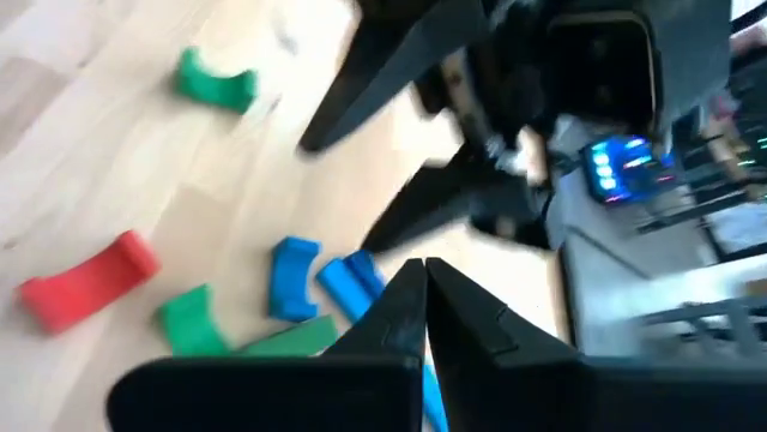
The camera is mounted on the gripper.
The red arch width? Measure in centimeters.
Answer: About 3.0 centimeters.
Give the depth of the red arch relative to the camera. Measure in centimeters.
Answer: I'd estimate 23.0 centimeters.
